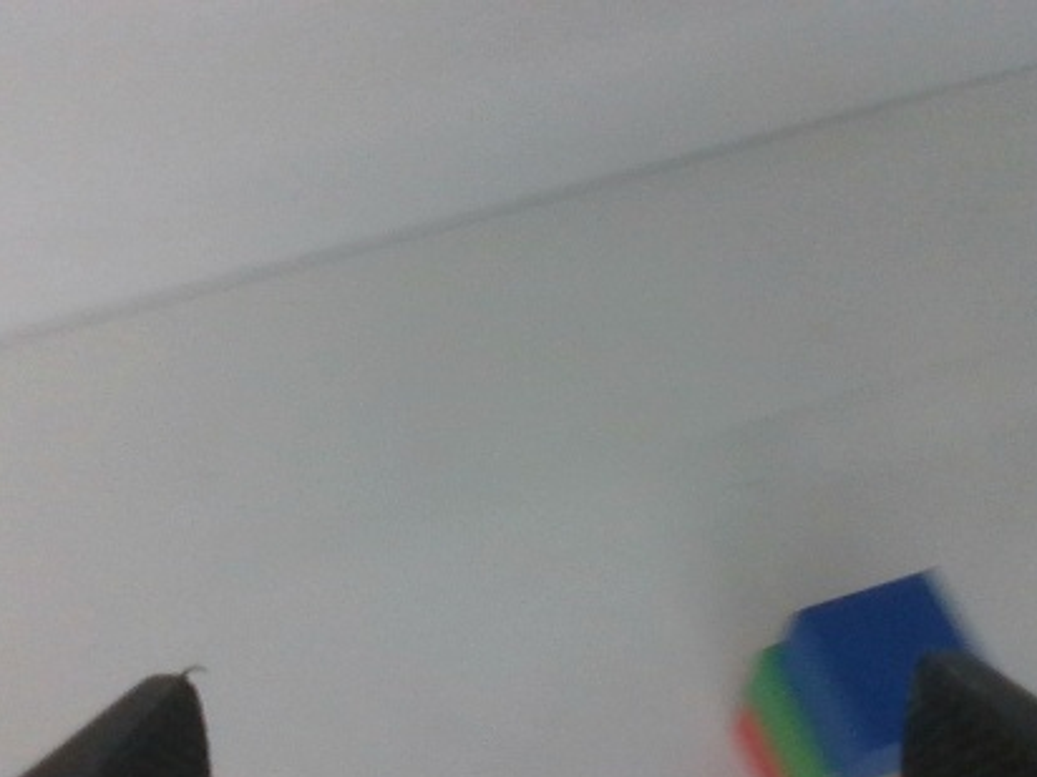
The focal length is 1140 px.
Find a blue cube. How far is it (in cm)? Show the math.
Position in the image: (859, 639)
Edge pixels: (806, 711), (963, 637)
Apparent size = sqrt((963 - 806)^2 + (711 - 637)^2) = 174 px
True size ≈ 6.2 cm
Depth = focal length * true size / apparent size = 1140 * 6.2 / 174 = 40.6 cm
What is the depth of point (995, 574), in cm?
53.6
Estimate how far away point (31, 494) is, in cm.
59.9
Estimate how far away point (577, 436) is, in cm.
59.1
